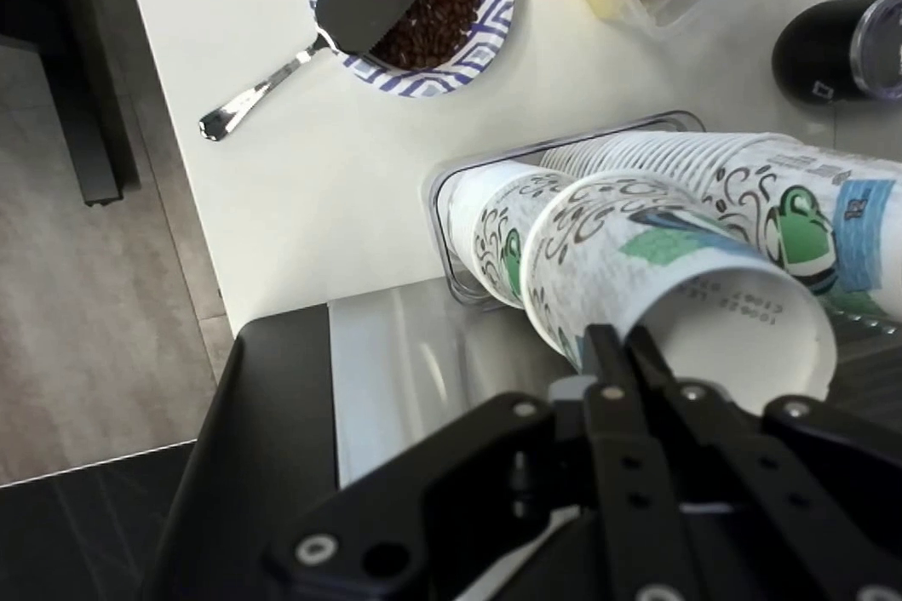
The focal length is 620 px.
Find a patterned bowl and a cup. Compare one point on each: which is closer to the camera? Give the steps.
Patterned bowl: pixel (425, 82), depth ≈ 47.2 cm
Cup: pixel (891, 233), depth ≈ 23.9 cm
Comparison: 23.9 < 47.2
Answer: cup
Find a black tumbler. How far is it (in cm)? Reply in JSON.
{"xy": [857, 46], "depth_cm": 48.1}
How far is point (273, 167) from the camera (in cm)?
49.2
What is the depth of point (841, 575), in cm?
7.2
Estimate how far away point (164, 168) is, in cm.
124.7
